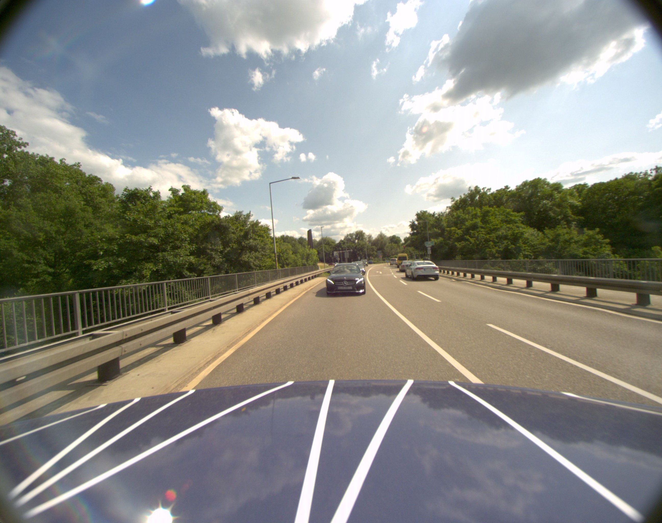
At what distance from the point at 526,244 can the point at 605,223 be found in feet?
89.4

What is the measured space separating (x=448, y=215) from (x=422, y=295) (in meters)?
45.6

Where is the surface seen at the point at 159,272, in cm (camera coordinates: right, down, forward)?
(-1083, 52, 1460)

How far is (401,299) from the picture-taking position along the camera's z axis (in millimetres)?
9713

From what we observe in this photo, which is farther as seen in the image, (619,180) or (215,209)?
(619,180)

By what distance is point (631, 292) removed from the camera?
6.13 meters

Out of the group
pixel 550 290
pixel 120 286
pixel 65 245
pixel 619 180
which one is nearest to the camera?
pixel 550 290

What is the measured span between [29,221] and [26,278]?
7447 millimetres

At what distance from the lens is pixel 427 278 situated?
618 inches

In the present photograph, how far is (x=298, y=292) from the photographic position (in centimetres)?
1242

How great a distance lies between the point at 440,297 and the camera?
9851 mm

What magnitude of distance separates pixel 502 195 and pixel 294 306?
5802 cm

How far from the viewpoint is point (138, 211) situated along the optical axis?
15.2 metres

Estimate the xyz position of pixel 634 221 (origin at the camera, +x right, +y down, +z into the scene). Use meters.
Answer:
(51.66, -7.24, 39.69)

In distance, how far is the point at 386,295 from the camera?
1087 centimetres

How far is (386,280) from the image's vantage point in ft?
61.8

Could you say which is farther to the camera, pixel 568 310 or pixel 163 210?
pixel 163 210

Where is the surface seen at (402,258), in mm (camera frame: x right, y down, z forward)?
(12823, -1002, 42346)

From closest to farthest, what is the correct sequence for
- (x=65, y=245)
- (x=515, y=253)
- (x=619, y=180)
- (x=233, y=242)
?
1. (x=233, y=242)
2. (x=65, y=245)
3. (x=515, y=253)
4. (x=619, y=180)

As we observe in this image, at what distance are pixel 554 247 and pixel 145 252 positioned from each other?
156 ft

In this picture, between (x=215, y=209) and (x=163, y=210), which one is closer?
(x=163, y=210)

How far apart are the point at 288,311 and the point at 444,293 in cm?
766

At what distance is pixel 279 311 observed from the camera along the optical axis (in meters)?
8.01
